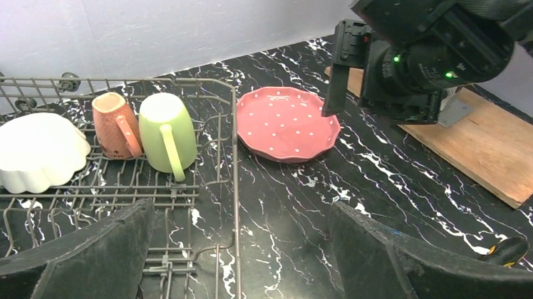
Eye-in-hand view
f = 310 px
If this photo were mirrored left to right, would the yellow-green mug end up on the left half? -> No.
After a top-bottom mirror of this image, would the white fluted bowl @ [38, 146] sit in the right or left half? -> Left.
